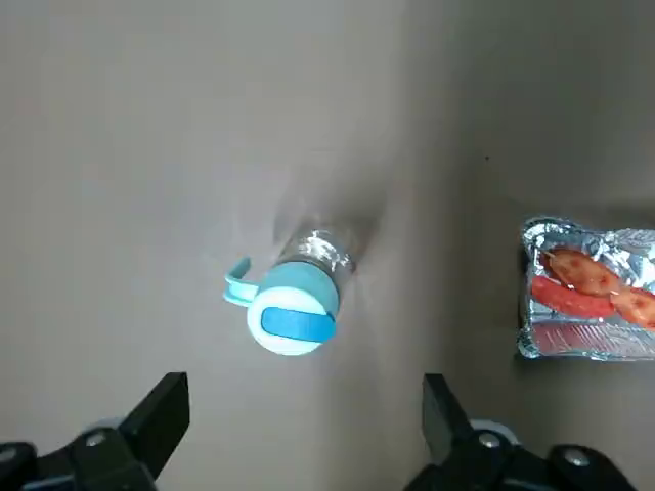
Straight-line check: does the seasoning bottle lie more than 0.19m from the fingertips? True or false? false
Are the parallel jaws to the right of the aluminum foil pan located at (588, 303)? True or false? false
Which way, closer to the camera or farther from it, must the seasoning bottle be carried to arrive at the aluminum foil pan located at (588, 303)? farther
